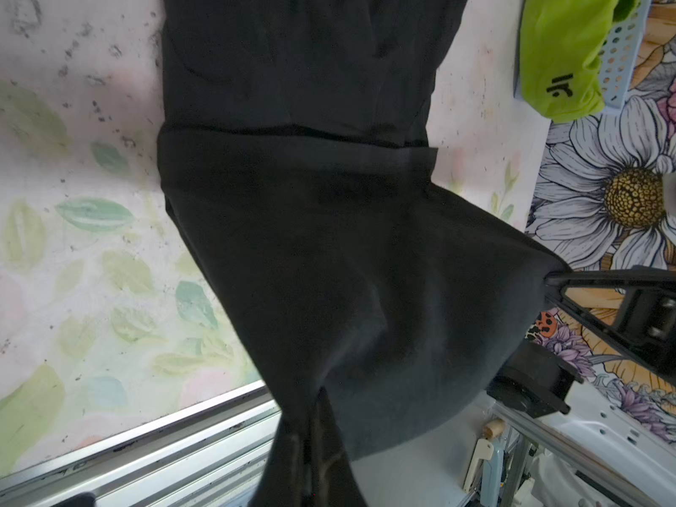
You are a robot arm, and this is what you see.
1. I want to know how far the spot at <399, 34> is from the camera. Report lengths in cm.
Judging by eye, the spot at <399, 34> is 24.7 centimetres from the camera.
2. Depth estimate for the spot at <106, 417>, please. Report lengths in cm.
Measured from the camera, the spot at <106, 417> is 18.7 centimetres away.
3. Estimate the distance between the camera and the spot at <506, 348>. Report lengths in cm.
From where the picture was taken, the spot at <506, 348> is about 20.7 centimetres away.
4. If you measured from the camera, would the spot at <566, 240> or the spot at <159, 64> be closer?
Of the spot at <566, 240> and the spot at <159, 64>, the camera is closer to the spot at <159, 64>.
